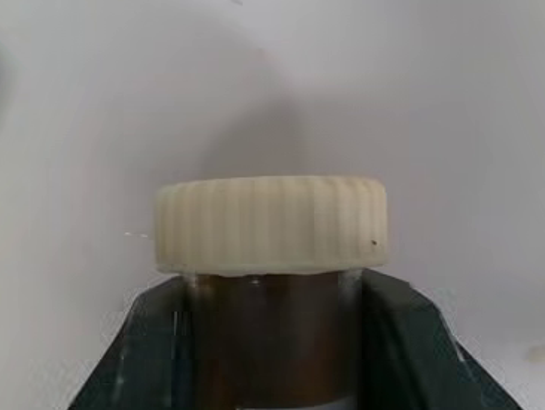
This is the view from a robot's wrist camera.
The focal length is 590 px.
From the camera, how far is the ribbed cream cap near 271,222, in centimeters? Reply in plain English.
Looking through the camera, the ribbed cream cap near 271,222 is about 7.7 cm away.

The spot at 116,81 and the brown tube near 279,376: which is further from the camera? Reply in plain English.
In terms of distance to the camera, between the spot at 116,81 and the brown tube near 279,376 the larger belongs to the spot at 116,81.

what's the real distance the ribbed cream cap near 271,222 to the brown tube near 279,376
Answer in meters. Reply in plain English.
The distance separating the ribbed cream cap near 271,222 and the brown tube near 279,376 is roughly 0.021 m.

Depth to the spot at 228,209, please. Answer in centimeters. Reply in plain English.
The spot at 228,209 lies at roughly 7.8 cm from the camera.

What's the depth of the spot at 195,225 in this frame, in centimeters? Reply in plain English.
The range from the camera to the spot at 195,225 is 7.9 cm.

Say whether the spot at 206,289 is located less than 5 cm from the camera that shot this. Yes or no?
No

